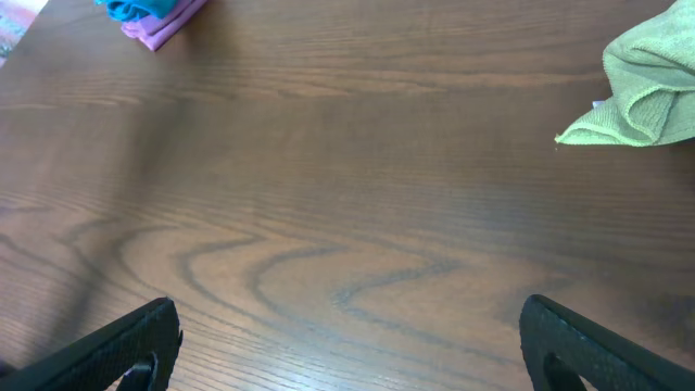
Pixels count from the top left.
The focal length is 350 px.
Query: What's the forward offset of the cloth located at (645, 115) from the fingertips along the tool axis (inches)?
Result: 7.9 inches in the pointing direction.
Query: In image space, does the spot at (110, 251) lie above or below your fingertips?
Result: The spot at (110, 251) appears above the fingertips in the camera image.
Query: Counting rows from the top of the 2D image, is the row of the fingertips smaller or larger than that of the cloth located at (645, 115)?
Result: The row number is larger for the fingertips.
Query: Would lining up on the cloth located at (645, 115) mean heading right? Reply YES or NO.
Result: YES
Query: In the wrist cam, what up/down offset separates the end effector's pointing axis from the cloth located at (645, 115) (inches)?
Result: It's 0.6 inches up.
